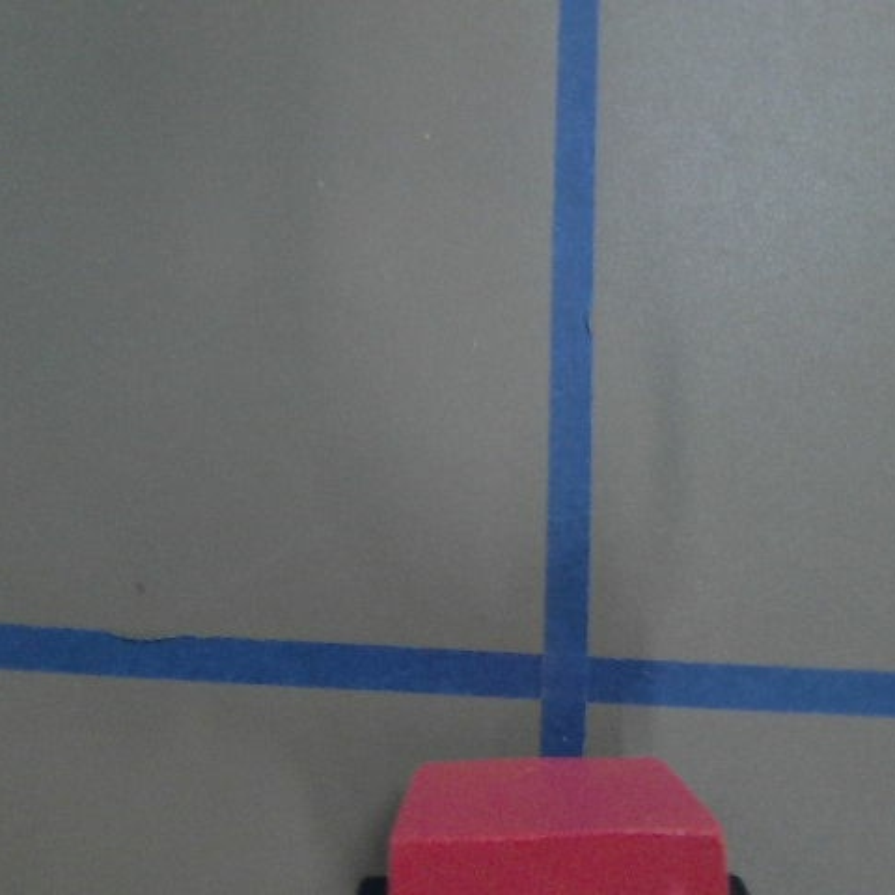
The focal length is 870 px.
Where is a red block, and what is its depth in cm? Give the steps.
Pixel: (511, 825)
Edge pixels: (394, 826), (718, 826)
Size in pixels = 718 - 394 = 324 px
Real size ≈ 5.3 cm
Distance = focal length × real size / size in pixels = 870 × 5.3 / 324 = 14.2 cm
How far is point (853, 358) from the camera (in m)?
0.206
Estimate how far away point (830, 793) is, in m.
0.191
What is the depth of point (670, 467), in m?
0.202
